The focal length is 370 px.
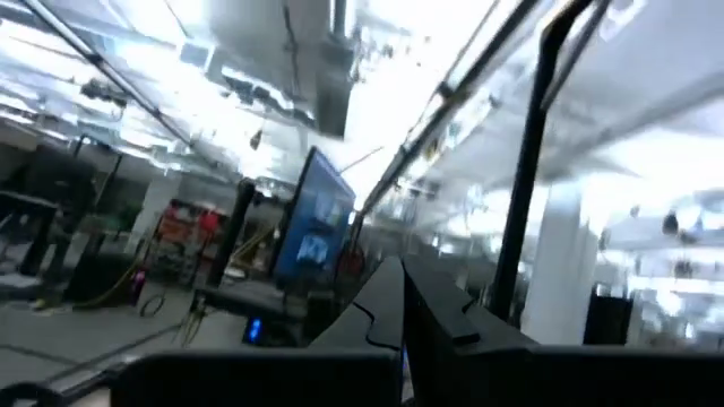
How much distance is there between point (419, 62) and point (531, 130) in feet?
8.307

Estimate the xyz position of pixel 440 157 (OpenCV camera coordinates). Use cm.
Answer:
(86.8, -57.3, 423.6)

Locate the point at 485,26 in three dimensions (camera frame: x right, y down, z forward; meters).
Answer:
(0.887, -1.331, 2.679)

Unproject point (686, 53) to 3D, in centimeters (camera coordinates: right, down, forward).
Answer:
(203.7, -97.6, 230.4)

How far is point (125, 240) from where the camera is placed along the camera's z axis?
15.683 ft

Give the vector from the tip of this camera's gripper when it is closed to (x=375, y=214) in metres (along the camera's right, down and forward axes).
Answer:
(0.116, 0.073, 4.727)

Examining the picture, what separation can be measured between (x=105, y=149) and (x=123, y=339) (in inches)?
109.91

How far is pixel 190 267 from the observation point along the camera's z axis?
4821 mm

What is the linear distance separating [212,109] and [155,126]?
1.100m

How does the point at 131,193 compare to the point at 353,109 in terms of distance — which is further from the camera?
the point at 131,193

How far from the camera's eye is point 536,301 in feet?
11.682

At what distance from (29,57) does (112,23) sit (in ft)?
4.824

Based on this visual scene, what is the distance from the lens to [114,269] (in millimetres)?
4312

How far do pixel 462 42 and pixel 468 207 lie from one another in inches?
87.29

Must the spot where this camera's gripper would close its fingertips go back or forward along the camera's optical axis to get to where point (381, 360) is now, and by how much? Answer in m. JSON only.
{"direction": "back", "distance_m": 0.074}

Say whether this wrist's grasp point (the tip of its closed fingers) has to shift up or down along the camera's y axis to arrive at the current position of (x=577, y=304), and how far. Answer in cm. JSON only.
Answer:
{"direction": "down", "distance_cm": 92.2}

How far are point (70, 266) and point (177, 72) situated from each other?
262.6 centimetres

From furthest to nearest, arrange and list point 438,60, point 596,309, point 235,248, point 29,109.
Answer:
point 29,109 → point 596,309 → point 438,60 → point 235,248

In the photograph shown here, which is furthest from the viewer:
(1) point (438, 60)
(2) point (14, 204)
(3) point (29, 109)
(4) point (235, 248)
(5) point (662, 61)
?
(3) point (29, 109)

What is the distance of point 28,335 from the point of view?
302.2cm

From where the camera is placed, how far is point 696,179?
10.271 feet

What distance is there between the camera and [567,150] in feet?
11.201

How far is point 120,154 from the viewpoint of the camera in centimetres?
493.8

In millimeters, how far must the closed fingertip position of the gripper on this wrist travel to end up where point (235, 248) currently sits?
1434

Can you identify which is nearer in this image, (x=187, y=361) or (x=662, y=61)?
(x=187, y=361)

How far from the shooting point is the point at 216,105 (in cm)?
438.5

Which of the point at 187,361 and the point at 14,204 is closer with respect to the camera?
the point at 187,361
